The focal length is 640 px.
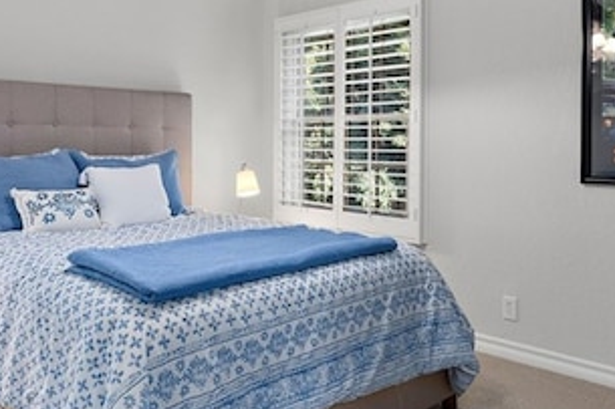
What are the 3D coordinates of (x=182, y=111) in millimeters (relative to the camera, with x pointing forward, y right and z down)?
(4432, -870, -653)

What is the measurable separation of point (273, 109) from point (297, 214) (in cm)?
84

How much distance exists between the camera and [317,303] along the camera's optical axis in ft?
7.60

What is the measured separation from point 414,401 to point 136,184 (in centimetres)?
185

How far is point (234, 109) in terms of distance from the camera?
15.9 feet

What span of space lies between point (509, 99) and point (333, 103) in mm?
1324

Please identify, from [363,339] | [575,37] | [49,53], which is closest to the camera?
[363,339]

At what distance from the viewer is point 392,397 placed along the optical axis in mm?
2688

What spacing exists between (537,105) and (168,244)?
6.85 feet

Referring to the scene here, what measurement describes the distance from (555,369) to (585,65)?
1.60 meters

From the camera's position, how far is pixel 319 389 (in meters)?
2.30

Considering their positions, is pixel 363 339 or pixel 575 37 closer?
pixel 363 339

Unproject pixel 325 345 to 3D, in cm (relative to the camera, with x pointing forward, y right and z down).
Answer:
(233, 6, 49)

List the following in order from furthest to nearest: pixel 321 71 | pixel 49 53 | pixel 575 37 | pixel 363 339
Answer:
pixel 321 71 > pixel 49 53 > pixel 575 37 > pixel 363 339

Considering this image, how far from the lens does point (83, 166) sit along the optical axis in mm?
3650

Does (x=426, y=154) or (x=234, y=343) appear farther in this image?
(x=426, y=154)

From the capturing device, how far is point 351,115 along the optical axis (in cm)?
435

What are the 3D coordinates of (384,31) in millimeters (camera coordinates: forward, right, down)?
(4101, 502, -1138)

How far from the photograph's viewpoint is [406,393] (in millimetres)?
2756

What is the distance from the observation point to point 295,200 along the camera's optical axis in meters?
4.88

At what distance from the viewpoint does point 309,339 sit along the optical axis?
2.27 metres

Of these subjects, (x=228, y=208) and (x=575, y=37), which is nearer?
(x=575, y=37)

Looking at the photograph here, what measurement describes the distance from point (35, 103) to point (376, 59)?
6.96 ft
